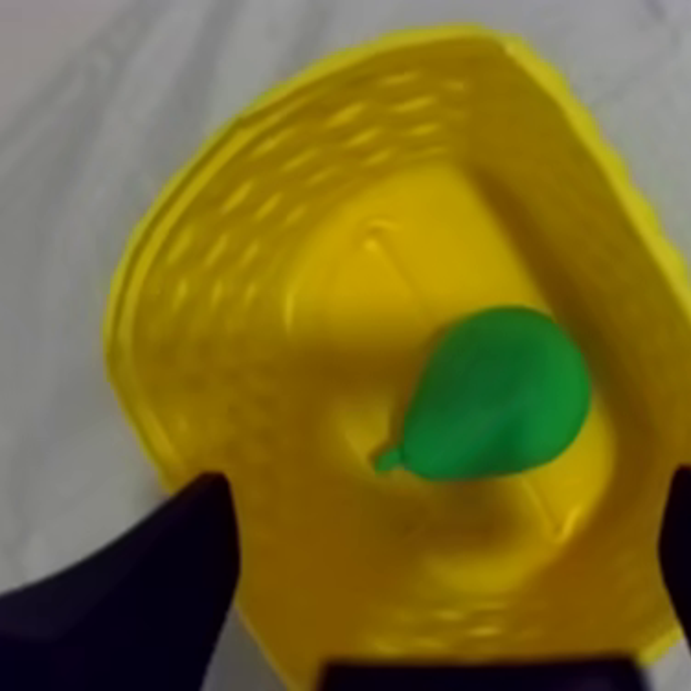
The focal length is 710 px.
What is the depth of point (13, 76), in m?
0.363
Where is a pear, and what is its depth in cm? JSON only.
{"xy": [495, 414], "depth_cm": 25.6}
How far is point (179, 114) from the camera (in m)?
0.367
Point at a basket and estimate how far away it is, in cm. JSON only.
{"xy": [410, 197], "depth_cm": 33.3}
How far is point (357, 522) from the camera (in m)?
0.328
